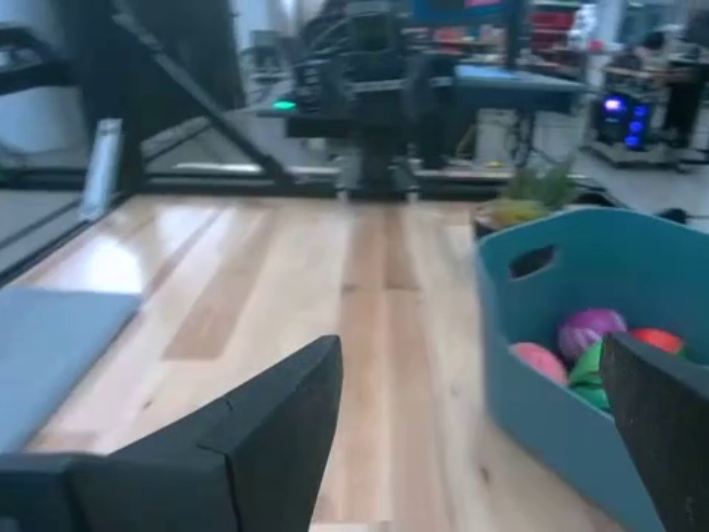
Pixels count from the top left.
How far in the gripper's pointing direction does the grey-blue slab at (36, 334) lie beyond the fingertips (centimeters)? Tell me briefly.
Still 23.0 cm.
Is the target, the grey-blue slab at (36, 334), left or right of where the fingers are? Tell me briefly.
The grey-blue slab at (36, 334)? left.
